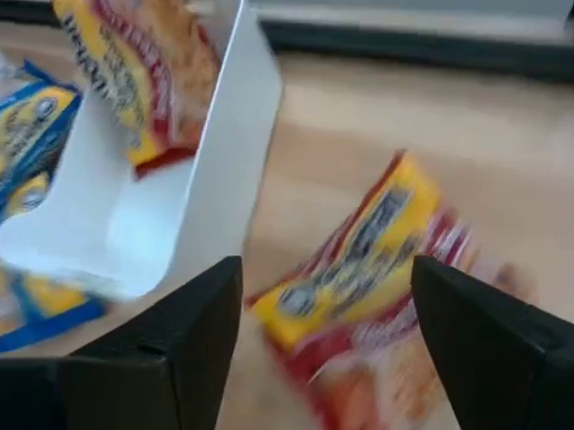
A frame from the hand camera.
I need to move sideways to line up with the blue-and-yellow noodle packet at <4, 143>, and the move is 27cm to the left.
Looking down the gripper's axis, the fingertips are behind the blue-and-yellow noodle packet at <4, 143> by 24cm.
